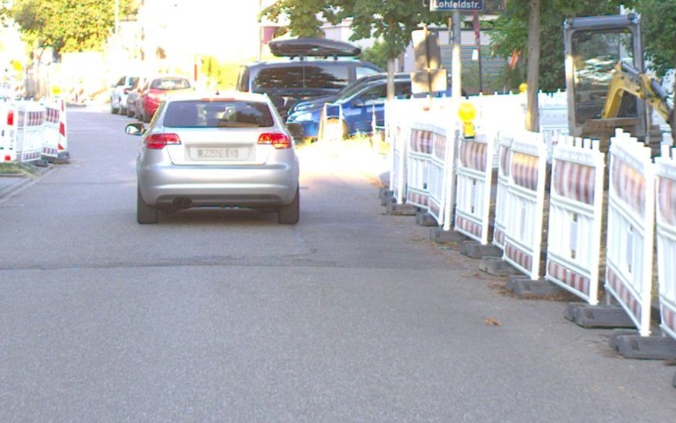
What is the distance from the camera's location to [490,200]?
24.7 m

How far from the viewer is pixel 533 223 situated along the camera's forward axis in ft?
68.9

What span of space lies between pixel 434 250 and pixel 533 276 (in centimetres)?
266

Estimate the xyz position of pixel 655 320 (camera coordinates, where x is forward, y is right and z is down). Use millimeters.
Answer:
(15709, 1905, 644)

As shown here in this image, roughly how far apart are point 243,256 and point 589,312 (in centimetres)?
521

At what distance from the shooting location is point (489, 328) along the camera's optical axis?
1603cm

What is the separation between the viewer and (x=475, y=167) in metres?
25.4

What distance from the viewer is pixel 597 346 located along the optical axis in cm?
1513

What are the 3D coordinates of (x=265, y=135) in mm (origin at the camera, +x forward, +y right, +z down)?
(27001, -749, -773)

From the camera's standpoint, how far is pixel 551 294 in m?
18.7

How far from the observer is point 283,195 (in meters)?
27.0

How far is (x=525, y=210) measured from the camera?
2309cm

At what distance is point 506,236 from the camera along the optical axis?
76.3 feet

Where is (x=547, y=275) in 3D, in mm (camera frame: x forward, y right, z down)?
(19055, 1522, 464)
